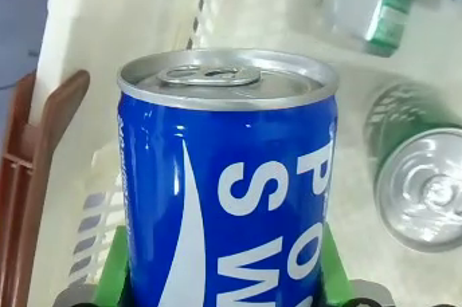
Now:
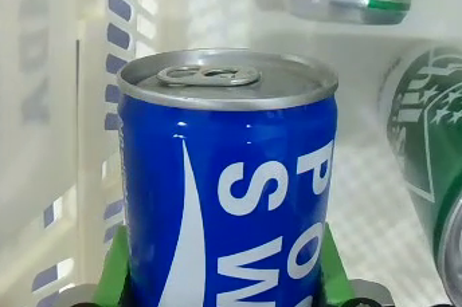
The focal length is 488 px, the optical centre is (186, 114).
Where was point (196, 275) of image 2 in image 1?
moved
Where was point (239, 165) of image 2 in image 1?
moved
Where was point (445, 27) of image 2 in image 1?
[422, 69]
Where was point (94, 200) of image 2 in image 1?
hidden
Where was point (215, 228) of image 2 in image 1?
moved
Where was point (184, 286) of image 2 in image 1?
moved
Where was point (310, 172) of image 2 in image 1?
on the gripper
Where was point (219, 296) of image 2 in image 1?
moved
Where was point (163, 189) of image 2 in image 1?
on the gripper
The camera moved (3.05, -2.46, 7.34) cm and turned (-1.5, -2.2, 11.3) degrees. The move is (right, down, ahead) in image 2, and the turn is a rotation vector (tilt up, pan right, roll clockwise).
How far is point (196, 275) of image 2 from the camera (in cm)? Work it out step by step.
Same point in image 1: it moved, so can't triangulate
Depth by eye: about 10.2 cm
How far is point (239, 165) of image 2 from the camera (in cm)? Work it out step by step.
Same point in image 1: it moved, so can't triangulate
Depth by eye: about 9.3 cm
